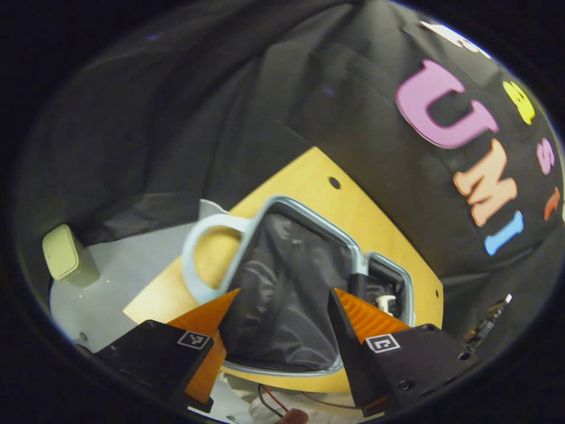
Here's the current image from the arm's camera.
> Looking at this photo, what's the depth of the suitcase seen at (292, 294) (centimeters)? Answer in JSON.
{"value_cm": 24.1}
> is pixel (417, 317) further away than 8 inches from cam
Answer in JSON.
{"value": true}
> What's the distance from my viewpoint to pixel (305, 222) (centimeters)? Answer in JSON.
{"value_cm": 32.8}
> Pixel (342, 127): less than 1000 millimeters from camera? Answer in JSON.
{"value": true}
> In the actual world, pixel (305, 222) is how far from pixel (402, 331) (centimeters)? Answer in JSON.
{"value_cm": 27.2}
